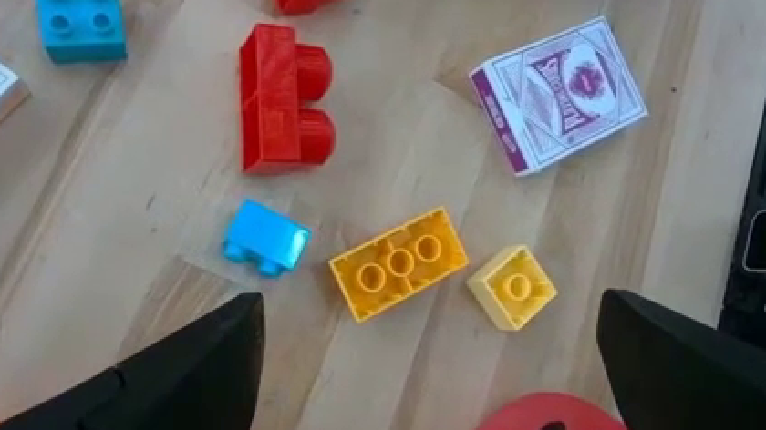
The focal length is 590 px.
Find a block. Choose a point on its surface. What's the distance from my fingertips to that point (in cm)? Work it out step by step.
Where the fingertips would meet: at (437, 314), depth ≈ 11.0 cm
Block: at (411, 257), depth ≈ 28.2 cm
Ahead = object depth - fingertip depth = 28.2 - 11.0 = 17.2 cm
Right of the fingertips ≈ 0.4 cm
Down from the fingertips ≈ 0.3 cm
Distance = sqrt(ahead^2 + right^2 + down^2) = sqrt(17.2^2 + 0.4^2 + 0.3^2) = 17.2 cm
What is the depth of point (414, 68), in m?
0.322
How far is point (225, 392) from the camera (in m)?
0.086
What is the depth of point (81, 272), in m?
0.254
